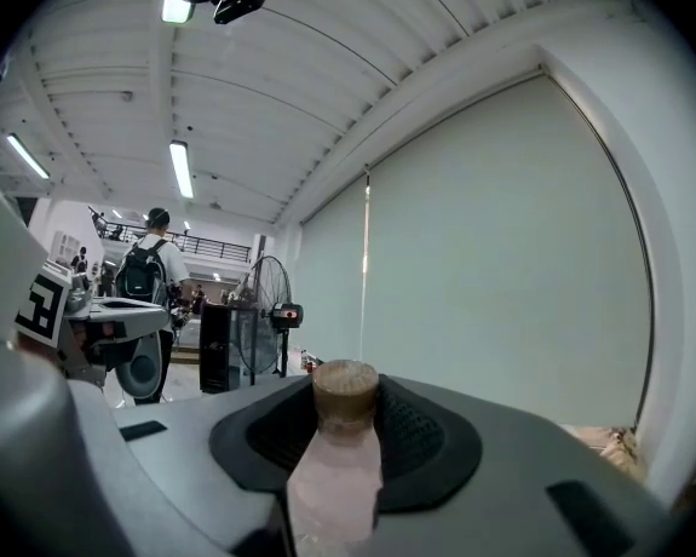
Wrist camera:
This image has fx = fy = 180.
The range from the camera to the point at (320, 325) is 2.1 m.
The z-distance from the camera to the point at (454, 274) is 0.9 m.
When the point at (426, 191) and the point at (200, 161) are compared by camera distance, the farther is the point at (200, 161).
